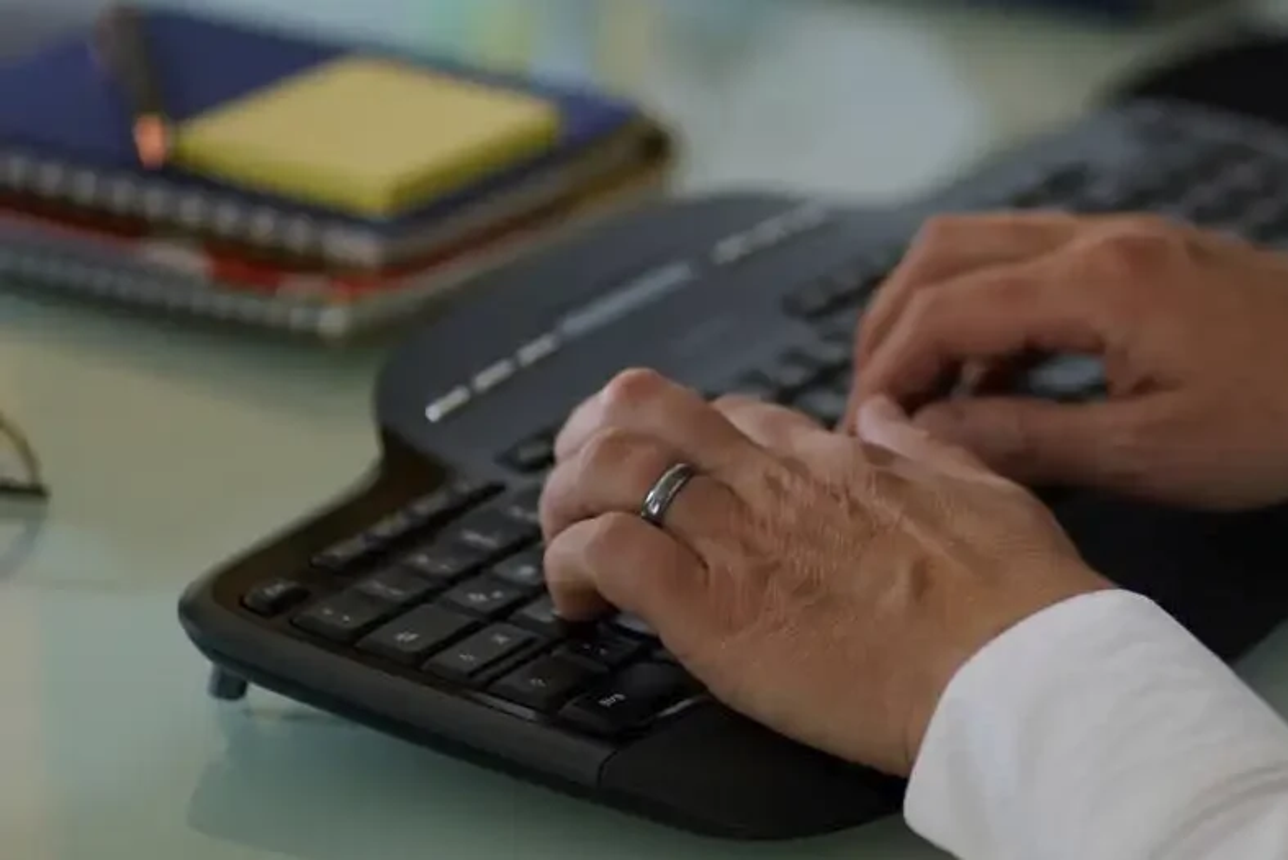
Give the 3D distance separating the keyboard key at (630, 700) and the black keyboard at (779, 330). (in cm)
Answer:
22.0 cm
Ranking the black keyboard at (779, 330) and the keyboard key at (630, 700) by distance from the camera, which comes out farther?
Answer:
the black keyboard
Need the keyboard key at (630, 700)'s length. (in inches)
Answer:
1.2 in
